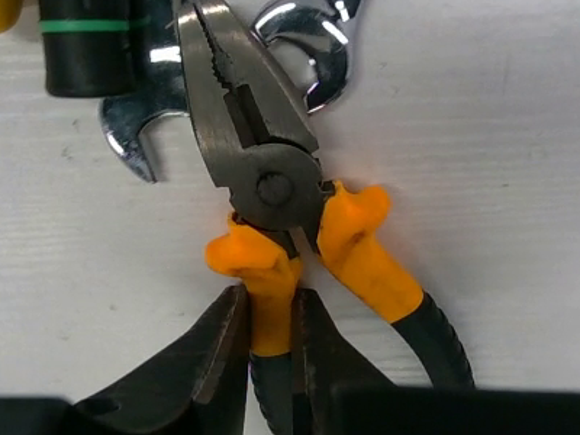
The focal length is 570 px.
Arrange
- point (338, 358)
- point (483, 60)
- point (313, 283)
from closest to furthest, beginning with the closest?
point (338, 358), point (483, 60), point (313, 283)

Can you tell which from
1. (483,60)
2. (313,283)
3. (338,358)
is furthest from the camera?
(313,283)

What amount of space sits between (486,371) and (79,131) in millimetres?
124

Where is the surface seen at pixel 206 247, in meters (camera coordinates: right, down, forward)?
(-0.020, 0.007, 0.139)

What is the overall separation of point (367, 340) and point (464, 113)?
0.211ft

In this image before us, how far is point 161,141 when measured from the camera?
0.429 ft

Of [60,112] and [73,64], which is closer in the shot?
[73,64]

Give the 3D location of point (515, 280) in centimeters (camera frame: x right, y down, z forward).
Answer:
(5.9, 1.6, 14.6)

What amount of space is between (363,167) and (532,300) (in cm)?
6.0

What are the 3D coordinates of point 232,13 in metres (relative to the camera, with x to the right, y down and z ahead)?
(-0.011, -0.041, 0.114)

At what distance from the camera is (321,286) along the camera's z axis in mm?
146

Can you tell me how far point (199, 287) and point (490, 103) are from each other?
0.083 meters

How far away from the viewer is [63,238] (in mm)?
140

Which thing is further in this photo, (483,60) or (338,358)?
(483,60)

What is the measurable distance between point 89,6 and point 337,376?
0.078m

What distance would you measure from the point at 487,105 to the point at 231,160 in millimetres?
59

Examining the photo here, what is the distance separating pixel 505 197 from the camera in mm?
137

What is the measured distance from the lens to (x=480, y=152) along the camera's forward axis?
0.133 metres

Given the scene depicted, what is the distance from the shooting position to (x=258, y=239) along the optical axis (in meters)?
0.130

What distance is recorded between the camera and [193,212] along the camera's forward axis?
13.8 centimetres

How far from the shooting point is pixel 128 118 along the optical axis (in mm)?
124

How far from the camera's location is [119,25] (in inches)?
4.23
